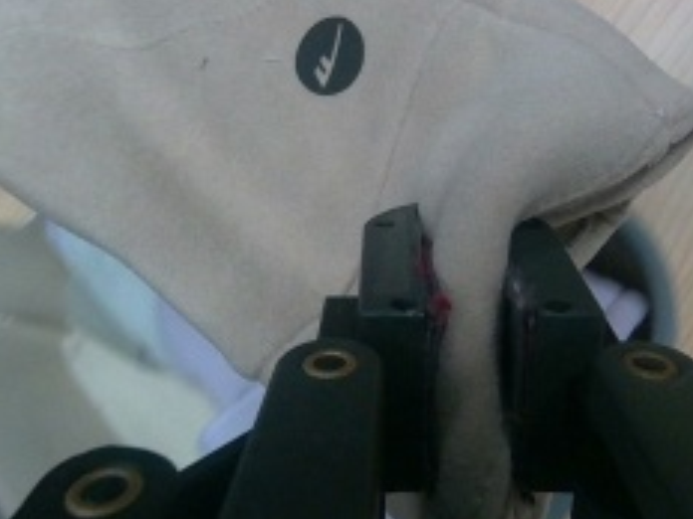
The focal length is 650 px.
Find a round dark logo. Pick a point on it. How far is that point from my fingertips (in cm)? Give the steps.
Where the fingertips would meet: pixel (446, 285), depth ≈ 11.4 cm
Round dark logo: pixel (327, 58), depth ≈ 13.3 cm
Ahead = object depth - fingertip depth = 13.3 - 11.4 = 1.9 cm
Right of the fingertips ≈ -2.3 cm
Down from the fingertips ≈ -4.5 cm
Distance = √(ahead² + right² + down²) = √(1.9² + (-2.3)² + (-4.5)²) = 5.4 cm
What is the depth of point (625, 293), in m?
0.155
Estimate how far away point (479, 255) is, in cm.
9.8
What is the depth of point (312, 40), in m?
0.134
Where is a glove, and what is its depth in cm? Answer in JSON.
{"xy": [231, 70], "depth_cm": 13.4}
